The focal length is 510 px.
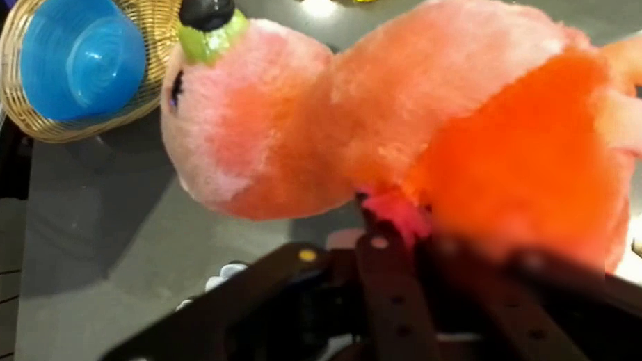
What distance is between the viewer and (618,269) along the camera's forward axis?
0.351 meters

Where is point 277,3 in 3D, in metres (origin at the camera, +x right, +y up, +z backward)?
(-0.038, 0.154, -0.437)

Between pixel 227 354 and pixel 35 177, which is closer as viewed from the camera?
pixel 227 354

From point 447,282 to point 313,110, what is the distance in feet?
0.217

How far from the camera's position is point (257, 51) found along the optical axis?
0.155 m

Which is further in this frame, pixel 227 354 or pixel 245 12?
pixel 245 12

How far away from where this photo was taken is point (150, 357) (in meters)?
0.087

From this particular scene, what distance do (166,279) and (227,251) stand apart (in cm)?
6.5

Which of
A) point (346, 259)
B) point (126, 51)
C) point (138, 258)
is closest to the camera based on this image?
point (346, 259)

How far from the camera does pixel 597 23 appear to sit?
36.4cm

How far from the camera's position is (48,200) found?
49.8 centimetres

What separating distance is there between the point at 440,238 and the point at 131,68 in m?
0.364

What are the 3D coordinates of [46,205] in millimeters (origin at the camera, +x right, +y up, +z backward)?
(-274, -25, -498)

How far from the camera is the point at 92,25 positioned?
46.9cm

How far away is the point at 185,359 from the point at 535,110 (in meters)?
0.102

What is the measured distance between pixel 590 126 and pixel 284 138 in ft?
0.277

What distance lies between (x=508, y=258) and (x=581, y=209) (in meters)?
0.024

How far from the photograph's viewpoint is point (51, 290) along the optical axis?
48.9 centimetres

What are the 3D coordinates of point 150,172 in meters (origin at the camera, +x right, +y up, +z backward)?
(-0.158, 0.008, -0.464)

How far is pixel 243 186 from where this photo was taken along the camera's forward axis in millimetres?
168

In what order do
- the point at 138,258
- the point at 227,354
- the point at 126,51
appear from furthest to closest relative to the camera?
the point at 138,258 > the point at 126,51 > the point at 227,354

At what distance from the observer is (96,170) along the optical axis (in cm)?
48.3

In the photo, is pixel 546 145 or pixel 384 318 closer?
pixel 384 318
